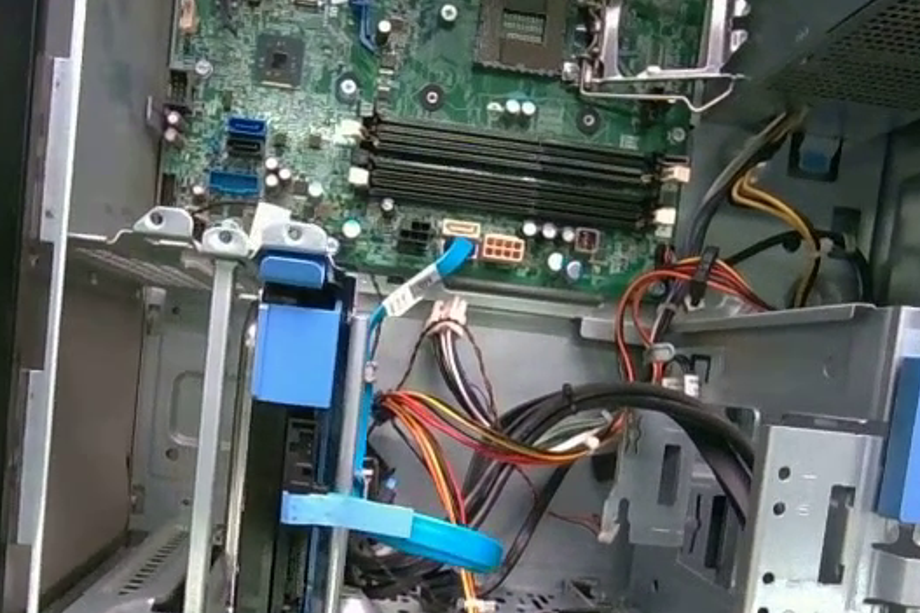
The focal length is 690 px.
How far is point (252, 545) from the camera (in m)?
0.195
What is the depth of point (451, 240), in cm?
32.2
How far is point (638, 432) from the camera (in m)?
0.299
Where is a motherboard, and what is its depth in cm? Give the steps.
Position in the image: (412, 114)
Edges: (163, 138), (686, 138)
Span in pixels = 686 - 163 = 523 px
True span ≈ 24.6 cm
Depth = focal length * true span / span in pixels = 690 * 24.6 / 523 = 32.5 cm
